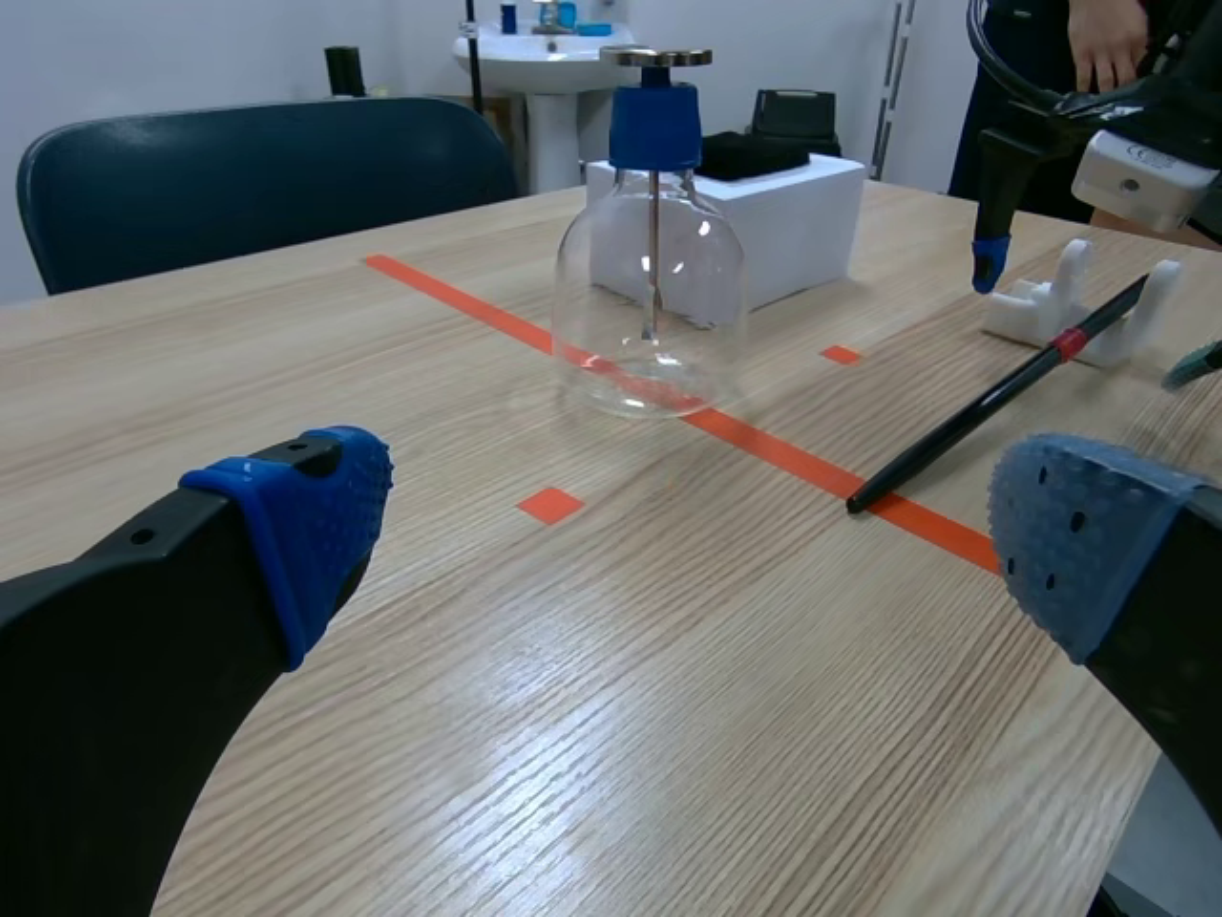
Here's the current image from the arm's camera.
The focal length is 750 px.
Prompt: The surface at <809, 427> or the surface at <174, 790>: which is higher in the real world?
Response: surface at <174, 790>

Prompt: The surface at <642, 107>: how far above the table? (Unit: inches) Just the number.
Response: 5.3

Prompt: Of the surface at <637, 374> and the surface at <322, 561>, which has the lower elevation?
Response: surface at <637, 374>

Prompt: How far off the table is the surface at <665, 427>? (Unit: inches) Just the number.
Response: 0.0

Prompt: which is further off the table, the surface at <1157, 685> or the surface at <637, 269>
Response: surface at <1157, 685>

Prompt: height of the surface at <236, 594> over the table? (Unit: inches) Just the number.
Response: 4.7

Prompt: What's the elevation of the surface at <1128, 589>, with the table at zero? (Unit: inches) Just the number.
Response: 4.9

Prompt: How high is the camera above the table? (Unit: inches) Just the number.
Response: 7.1

